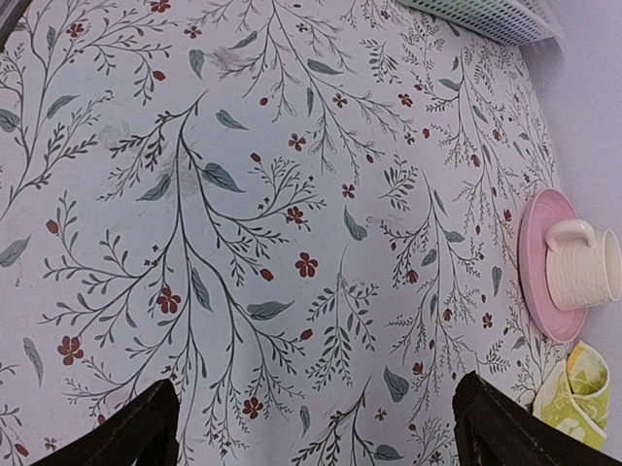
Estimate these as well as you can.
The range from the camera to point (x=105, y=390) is 16.0 cm.
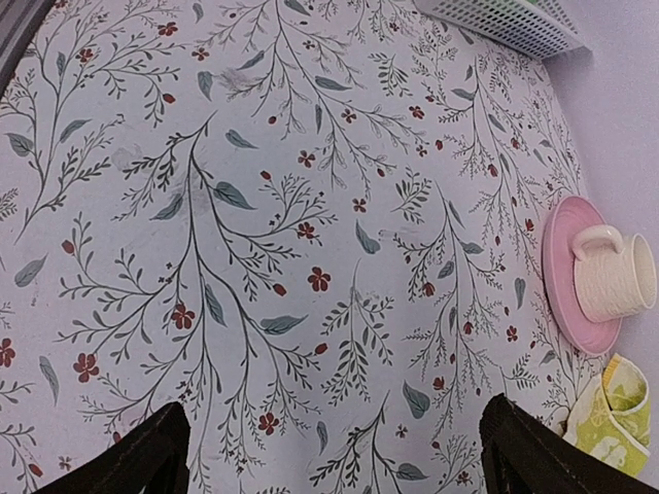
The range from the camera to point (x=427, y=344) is 26.3 cm.
